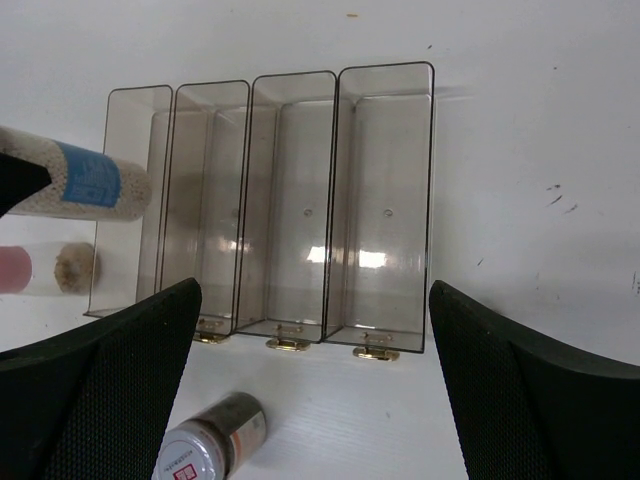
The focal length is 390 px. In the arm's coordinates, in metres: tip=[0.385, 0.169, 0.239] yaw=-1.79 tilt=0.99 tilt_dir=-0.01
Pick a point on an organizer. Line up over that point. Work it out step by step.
Organizer: pixel (292, 177)
Where the gripper would land: (395, 279)
Offset right in the picture: about -0.101 m
Offset up in the picture: about 0.100 m
Picture right, in the arm's axes = (cos(yaw), sin(yaw)) = (cos(-1.79), sin(-1.79)) = (-0.217, -0.976)
Picture up, in the arm's axes = (-sin(yaw), cos(yaw)) = (0.976, -0.217)
Move = offset right * picture right + offset up * picture up = -0.101 * (-0.217, -0.976) + 0.100 * (0.976, -0.217) = (0.120, 0.077) m
New position = tip + move = (0.385, 0.169) + (0.120, 0.077) = (0.505, 0.246) m
Distance to move = sqrt(0.120^2 + 0.077^2) = 0.143 m
Already lined up (within 0.02 m)? 0.143 >= 0.02, so no
